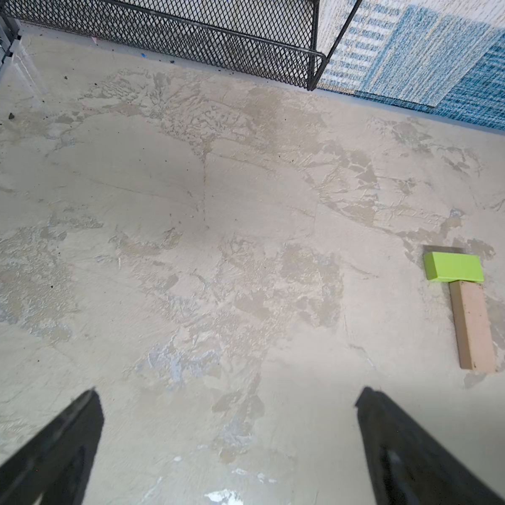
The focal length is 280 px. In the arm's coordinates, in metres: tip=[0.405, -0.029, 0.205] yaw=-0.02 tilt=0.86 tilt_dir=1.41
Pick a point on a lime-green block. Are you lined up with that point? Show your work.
Lime-green block: at (447, 267)
Going straight down, the gripper lands at: (211, 382)
Error right in the image ≈ 0.265 m
Error up in the image ≈ 0.111 m
Image right, in the arm's axes = (cos(yaw), sin(yaw)) = (cos(-0.02), sin(-0.02)) = (1.000, -0.020)
Image up, in the arm's axes = (-sin(yaw), cos(yaw)) = (0.020, 1.000)
Move = error right × image right + error up × image up = 0.265 × (1.000, -0.020) + 0.111 × (0.020, 1.000) = (0.267, 0.106) m
New position = tip + move = (0.405, -0.029) + (0.267, 0.106) = (0.672, 0.077) m
Distance to move = √(0.267² + 0.106²) = 0.287 m
Lined up (within 0.02 m)? 0.287 ≥ 0.02, so no
